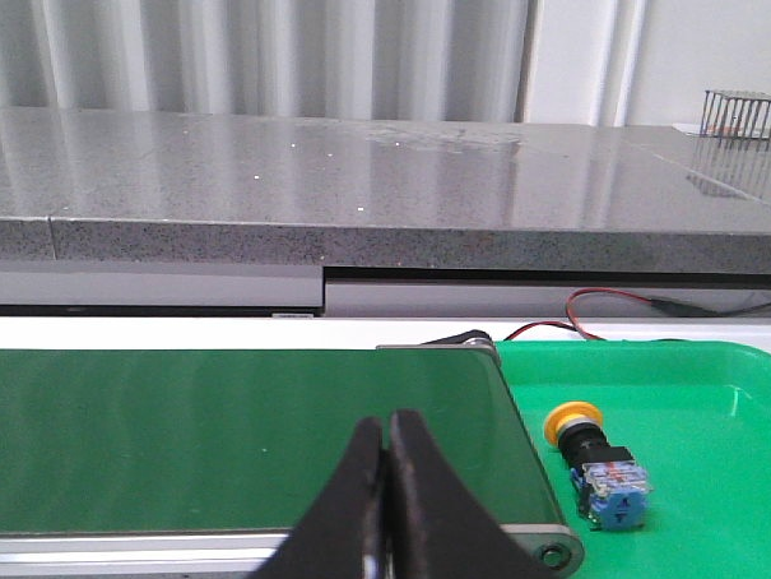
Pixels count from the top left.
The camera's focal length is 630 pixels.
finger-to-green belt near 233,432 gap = 21.5 centimetres
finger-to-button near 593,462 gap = 27.2 centimetres
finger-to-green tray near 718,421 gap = 40.6 centimetres
